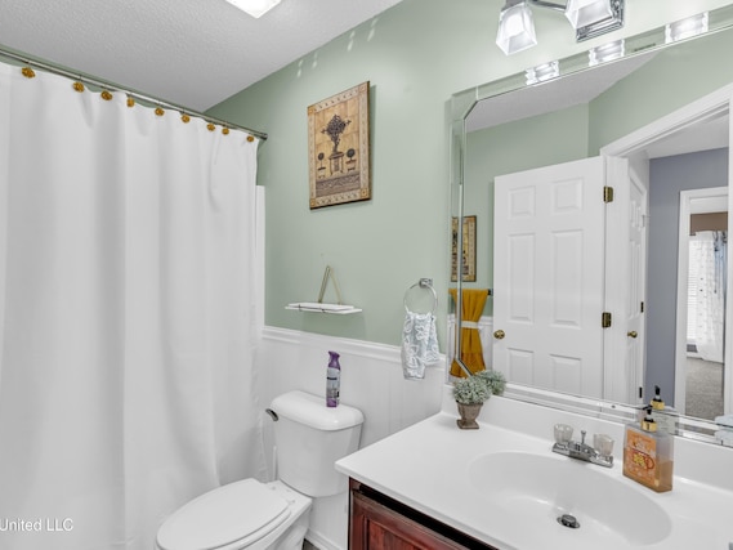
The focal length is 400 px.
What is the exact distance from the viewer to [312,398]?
1788 millimetres

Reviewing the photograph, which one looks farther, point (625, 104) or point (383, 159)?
point (383, 159)

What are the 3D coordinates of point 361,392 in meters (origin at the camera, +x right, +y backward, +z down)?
(-0.02, -1.66, 0.49)

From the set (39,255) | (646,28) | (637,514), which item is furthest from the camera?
(39,255)

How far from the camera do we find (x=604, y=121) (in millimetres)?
1126

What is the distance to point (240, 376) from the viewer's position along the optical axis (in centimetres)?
193

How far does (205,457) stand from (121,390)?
0.48 metres

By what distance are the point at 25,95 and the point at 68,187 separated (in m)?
0.32

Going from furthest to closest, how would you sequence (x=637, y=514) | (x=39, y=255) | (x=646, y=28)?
(x=39, y=255)
(x=646, y=28)
(x=637, y=514)

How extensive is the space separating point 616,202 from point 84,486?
203 centimetres

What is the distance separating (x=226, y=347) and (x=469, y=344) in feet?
3.75

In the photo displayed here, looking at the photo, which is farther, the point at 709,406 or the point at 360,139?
the point at 360,139

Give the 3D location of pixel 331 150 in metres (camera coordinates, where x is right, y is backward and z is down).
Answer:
(-0.15, -1.77, -0.56)

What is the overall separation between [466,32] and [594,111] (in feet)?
1.70

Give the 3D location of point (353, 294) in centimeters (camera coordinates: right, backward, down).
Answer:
(-6, -172, 8)

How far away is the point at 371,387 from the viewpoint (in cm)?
163

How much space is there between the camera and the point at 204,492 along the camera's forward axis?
1.77 m

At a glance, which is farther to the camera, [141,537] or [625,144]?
[141,537]

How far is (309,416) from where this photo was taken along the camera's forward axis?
5.26 ft

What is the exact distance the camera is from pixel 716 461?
3.04 feet

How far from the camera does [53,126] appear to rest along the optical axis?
140 cm

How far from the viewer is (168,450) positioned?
168 cm

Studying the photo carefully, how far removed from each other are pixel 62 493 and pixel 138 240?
0.95 metres
